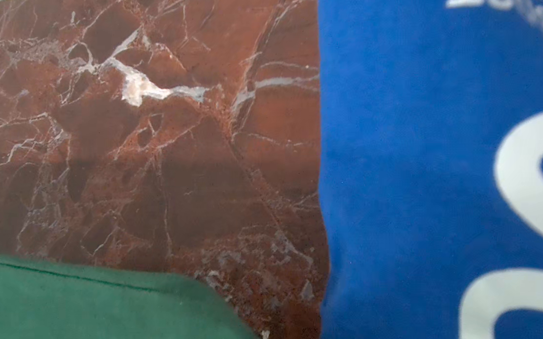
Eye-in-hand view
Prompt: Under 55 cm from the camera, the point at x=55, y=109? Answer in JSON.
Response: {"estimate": true}

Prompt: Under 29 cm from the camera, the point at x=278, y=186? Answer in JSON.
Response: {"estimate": true}

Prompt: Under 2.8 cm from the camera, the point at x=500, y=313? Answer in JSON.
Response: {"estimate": false}

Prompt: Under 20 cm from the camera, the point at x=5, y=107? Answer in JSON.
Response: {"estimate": false}

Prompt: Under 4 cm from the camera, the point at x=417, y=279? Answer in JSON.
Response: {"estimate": false}

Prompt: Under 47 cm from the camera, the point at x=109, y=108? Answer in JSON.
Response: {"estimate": true}

